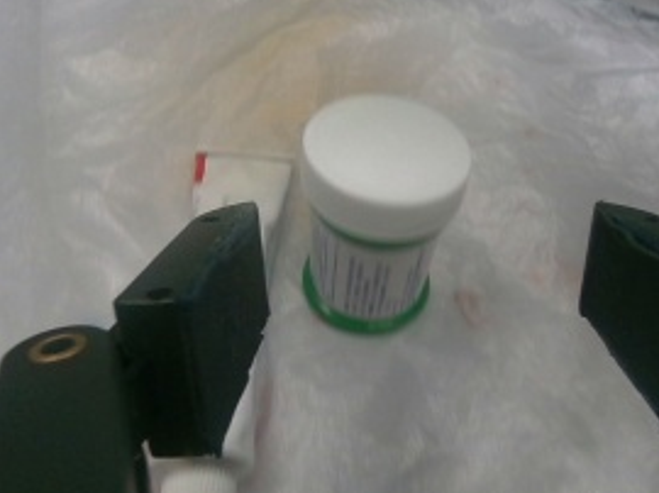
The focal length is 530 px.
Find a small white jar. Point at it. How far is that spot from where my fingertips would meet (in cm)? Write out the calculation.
Where the fingertips would meet: at (421, 253), depth ≈ 10.8 cm
Small white jar: at (384, 159), depth ≈ 12.1 cm
Ahead = object depth - fingertip depth = 12.1 - 10.8 = 1.3 cm
Right of the fingertips ≈ -0.8 cm
Down from the fingertips ≈ -2.2 cm
Straight-line distance = √(ahead² + right² + down²) = √(1.3² + (-0.8)² + (-2.2)²) = 2.7 cm
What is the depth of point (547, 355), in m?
0.158
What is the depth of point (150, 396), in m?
0.075
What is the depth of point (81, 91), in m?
0.180
